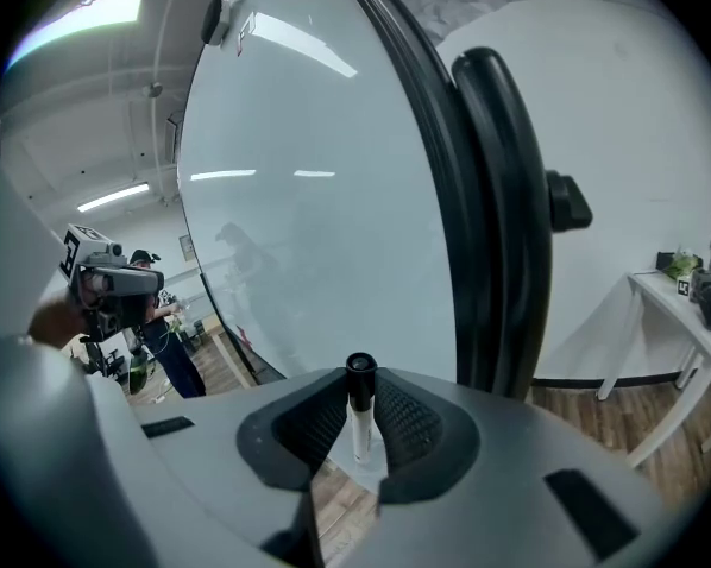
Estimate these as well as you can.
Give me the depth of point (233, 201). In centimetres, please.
~20.8 cm
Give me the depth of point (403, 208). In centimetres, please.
~8.2 cm
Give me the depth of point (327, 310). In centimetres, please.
~15.6 cm
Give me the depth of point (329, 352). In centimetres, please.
~18.5 cm
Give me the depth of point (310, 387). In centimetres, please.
~8.0 cm
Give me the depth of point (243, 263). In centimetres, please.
~26.2 cm
